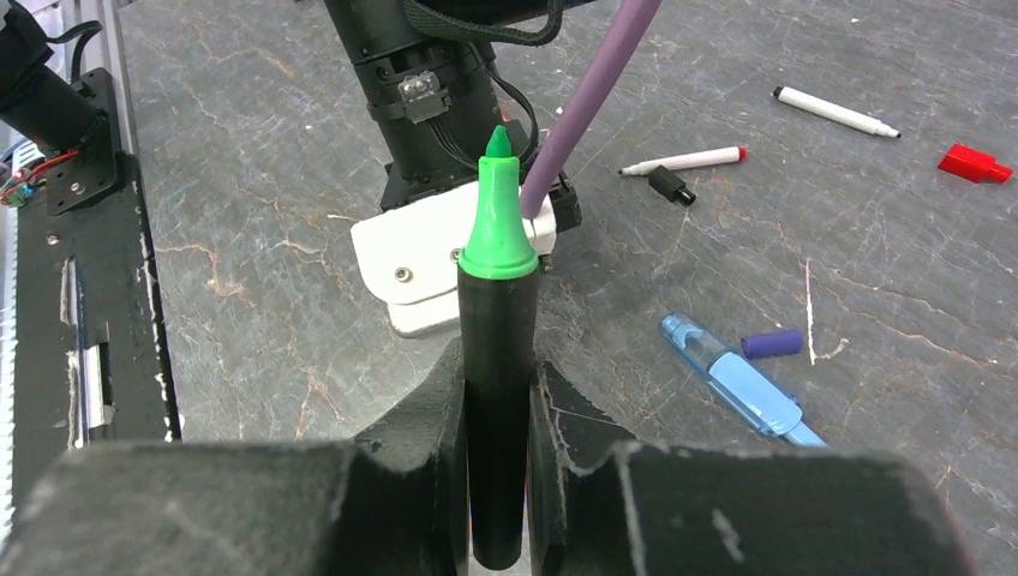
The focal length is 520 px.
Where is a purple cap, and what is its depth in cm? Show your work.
Pixel: (779, 342)
Edges: (742, 347), (803, 340)
Size in pixels = √((803 - 742)² + (347 - 340)²) = 61 px
True size ≈ 3.3 cm
Depth = focal length × true size / size in pixels = 520 × 3.3 / 61 = 28.1 cm
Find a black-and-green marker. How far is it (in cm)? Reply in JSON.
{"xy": [496, 257], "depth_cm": 9.8}
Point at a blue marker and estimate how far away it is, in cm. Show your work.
Pixel: (768, 408)
Edges: (727, 402), (755, 369)
Size in pixels = √((755 - 727)² + (402 - 369)²) = 43 px
True size ≈ 2.3 cm
Depth = focal length × true size / size in pixels = 520 × 2.3 / 43 = 27.8 cm
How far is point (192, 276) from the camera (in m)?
0.411
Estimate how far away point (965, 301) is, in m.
0.287
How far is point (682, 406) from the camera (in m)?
0.292
